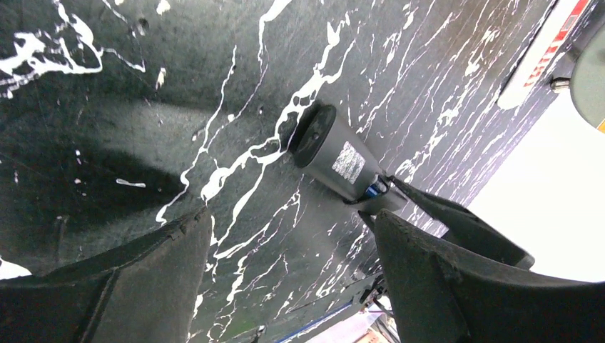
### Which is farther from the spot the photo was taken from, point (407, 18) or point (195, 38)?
point (407, 18)

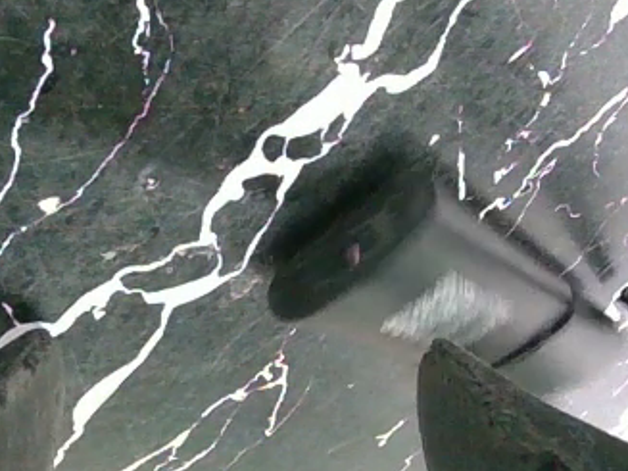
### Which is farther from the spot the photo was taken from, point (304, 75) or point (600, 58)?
point (600, 58)

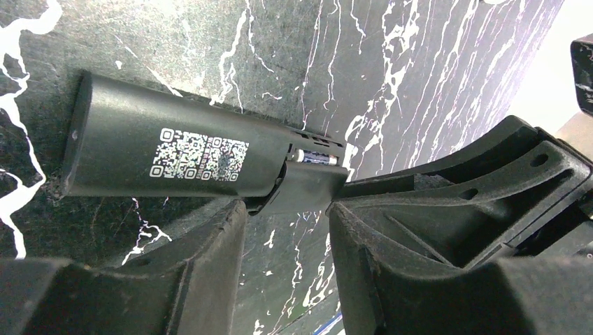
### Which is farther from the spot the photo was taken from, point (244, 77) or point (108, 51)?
point (244, 77)

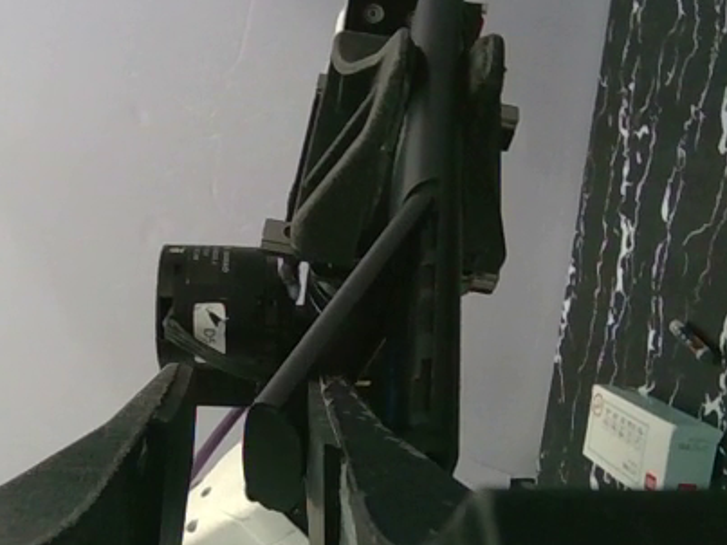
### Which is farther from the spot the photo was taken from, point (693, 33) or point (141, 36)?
point (141, 36)

